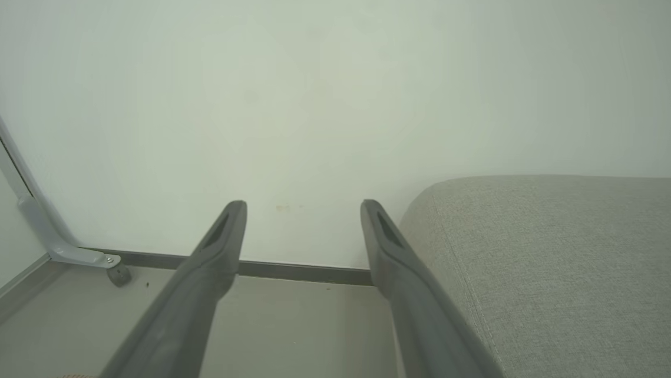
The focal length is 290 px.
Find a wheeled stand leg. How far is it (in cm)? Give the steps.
Pixel: (66, 253)
Opposite edges: (24, 216), (124, 284)
Span in pixels = √((124 − 24)² + (284 − 216)²) = 121 px
True span ≈ 30.1 cm
Depth = focal length × true span / span in pixels = 290 × 30.1 / 121 = 72.1 cm
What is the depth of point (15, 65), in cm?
54.3
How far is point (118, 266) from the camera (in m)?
0.725
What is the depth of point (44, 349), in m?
0.587
